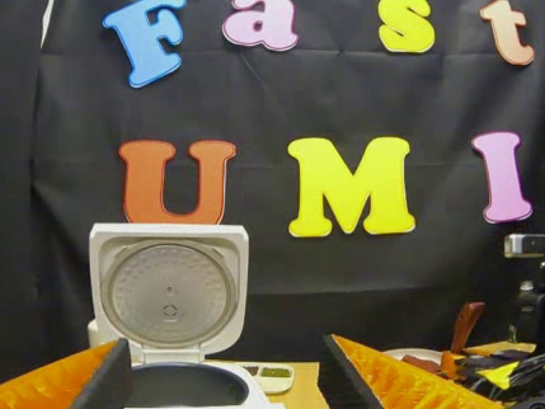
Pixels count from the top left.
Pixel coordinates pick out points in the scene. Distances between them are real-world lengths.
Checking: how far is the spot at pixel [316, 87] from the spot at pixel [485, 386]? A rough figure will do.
roughly 988 mm

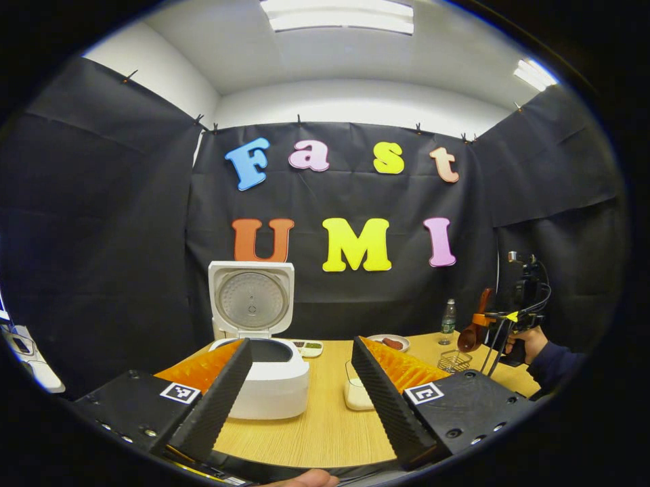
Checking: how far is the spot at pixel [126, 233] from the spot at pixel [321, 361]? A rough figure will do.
roughly 966 mm

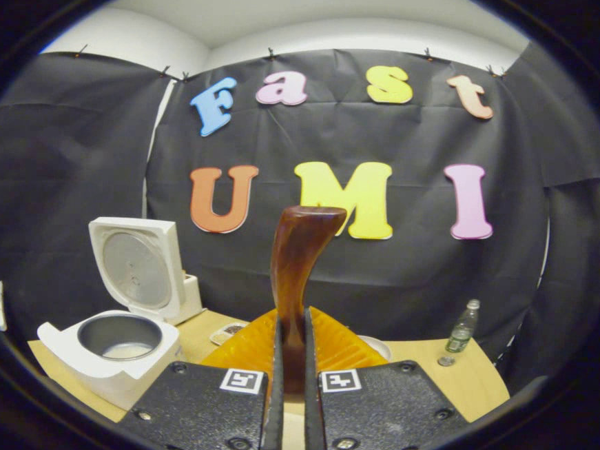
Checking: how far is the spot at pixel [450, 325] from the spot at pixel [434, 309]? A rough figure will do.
roughly 132 mm

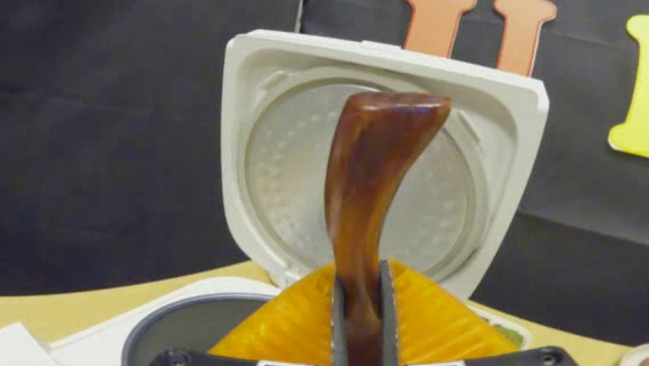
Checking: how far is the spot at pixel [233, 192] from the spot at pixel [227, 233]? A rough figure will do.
roughly 668 mm

